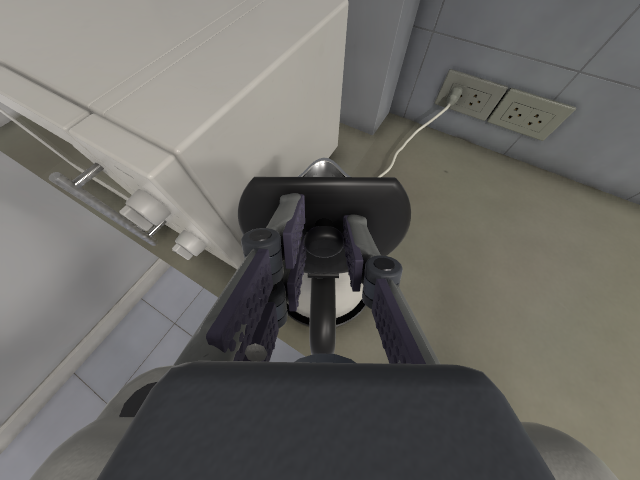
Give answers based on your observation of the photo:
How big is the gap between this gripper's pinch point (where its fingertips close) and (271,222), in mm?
37

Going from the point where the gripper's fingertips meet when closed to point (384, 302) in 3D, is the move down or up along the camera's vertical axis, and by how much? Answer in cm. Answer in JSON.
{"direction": "down", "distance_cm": 2.0}

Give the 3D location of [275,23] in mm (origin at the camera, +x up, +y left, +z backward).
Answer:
(270, 55, -299)

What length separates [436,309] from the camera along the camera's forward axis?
41.2 cm

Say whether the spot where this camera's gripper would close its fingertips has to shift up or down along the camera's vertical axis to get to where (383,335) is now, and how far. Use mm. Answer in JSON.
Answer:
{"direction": "down", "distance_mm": 32}

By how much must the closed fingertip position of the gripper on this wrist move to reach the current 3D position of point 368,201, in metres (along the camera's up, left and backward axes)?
(0.024, -0.026, -0.008)

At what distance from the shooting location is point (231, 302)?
0.207 feet

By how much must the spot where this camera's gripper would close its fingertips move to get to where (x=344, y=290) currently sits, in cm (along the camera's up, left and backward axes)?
(-5.6, -2.6, -14.0)

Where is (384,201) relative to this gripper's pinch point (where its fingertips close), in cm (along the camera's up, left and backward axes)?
(2.4, -3.6, -0.9)

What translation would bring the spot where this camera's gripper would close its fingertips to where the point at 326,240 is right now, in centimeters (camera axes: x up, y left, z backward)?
(0.1, -0.1, -0.4)

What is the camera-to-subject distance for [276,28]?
0.29 metres

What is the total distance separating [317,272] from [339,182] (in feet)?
0.31

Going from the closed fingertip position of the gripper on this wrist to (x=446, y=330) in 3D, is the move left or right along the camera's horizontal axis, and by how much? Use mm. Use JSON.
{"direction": "right", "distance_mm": 207}

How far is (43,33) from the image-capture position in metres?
0.29

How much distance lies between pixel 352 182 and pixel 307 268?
0.09 m

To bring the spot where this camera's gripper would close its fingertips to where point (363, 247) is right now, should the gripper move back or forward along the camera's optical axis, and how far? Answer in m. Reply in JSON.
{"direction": "back", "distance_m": 0.023}

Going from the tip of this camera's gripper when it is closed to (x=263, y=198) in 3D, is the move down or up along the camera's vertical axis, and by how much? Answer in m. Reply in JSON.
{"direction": "up", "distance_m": 0.026}

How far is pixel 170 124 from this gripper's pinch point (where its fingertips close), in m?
0.20

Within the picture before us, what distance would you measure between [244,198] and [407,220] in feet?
0.34

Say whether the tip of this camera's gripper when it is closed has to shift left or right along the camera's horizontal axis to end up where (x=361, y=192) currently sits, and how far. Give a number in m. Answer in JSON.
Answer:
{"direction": "right", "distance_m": 0.022}
